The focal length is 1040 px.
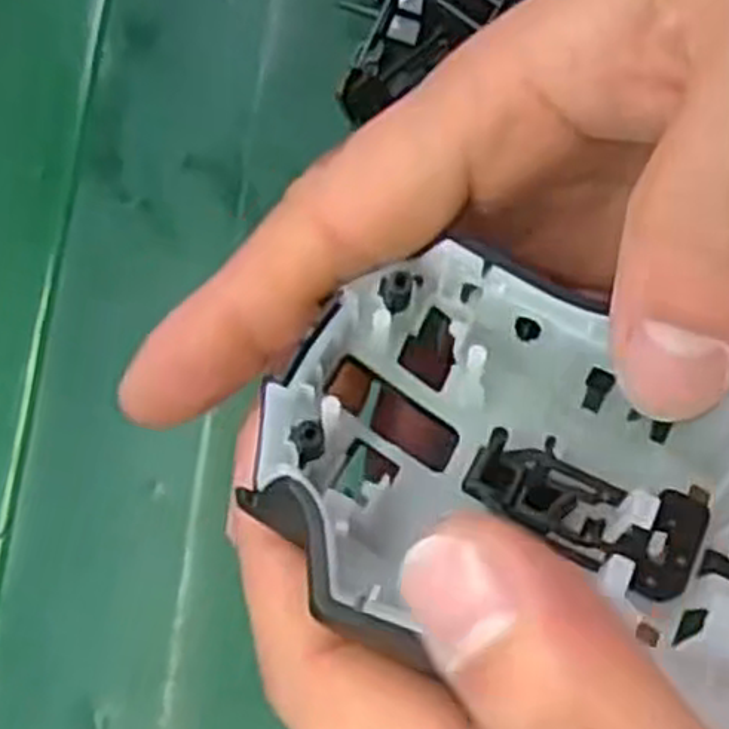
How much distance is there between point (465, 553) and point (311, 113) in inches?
7.90

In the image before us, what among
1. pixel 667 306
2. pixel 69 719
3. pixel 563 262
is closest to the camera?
pixel 667 306

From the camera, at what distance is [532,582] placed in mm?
130

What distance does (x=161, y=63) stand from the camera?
1.030 feet

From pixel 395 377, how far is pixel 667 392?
0.168 feet

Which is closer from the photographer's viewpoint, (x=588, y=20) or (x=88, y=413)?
(x=588, y=20)

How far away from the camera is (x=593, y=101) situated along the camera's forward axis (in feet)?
0.567

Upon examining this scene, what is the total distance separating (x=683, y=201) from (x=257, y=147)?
0.179 meters

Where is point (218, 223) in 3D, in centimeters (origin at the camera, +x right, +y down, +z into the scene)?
(-4.2, -4.1, 30.5)

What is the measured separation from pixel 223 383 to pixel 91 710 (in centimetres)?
13.5

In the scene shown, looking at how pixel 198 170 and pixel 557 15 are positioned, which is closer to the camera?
pixel 557 15

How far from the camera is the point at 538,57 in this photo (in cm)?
17.1

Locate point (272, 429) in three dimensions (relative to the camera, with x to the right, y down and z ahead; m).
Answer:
(-0.015, 0.011, 0.174)

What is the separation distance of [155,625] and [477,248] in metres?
0.160

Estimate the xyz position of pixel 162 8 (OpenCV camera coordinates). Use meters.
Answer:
(-0.061, -0.108, 0.319)

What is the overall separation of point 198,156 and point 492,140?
0.152 metres

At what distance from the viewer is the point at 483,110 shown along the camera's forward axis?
172 mm

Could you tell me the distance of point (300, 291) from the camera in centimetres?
18.4

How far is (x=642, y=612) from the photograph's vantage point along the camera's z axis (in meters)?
0.183

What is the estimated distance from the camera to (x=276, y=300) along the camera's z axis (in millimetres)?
184

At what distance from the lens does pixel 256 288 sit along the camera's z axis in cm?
18.3

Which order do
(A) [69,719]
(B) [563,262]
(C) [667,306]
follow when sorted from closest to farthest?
1. (C) [667,306]
2. (B) [563,262]
3. (A) [69,719]
